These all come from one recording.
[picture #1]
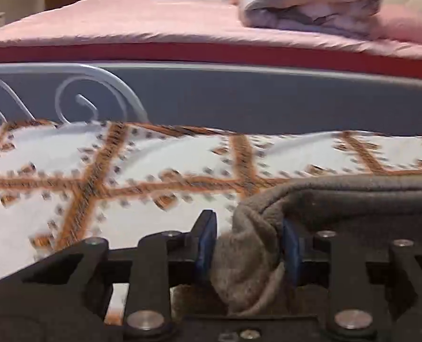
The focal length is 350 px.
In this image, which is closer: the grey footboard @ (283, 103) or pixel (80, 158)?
Looks like pixel (80, 158).
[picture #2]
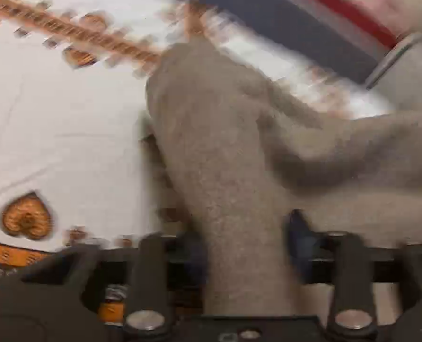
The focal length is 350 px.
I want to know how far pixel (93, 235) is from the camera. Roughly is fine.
Maybe 159 mm.
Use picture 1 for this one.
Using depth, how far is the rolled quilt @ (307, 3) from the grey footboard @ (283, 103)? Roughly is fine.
Roughly 415 mm.
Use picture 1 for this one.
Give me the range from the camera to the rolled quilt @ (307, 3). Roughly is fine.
About 1151 mm from the camera.
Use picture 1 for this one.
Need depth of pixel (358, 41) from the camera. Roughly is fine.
Around 1120 mm.
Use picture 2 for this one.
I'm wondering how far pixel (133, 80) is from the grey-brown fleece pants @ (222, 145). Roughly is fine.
Somewhere around 126 mm.
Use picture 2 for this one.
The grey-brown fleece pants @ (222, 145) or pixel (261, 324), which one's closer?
It looks like pixel (261, 324) is nearer.
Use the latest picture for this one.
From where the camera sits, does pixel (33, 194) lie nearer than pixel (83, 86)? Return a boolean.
true
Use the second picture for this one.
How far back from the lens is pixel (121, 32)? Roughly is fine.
About 277 mm from the camera.
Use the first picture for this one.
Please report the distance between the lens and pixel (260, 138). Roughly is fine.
It's roughly 557 mm from the lens.
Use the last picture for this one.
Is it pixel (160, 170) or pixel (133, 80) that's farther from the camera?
pixel (133, 80)
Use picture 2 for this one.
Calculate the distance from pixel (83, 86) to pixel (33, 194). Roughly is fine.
Roughly 91 mm.
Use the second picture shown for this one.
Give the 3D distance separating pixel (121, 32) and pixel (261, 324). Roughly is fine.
Just about 273 mm.
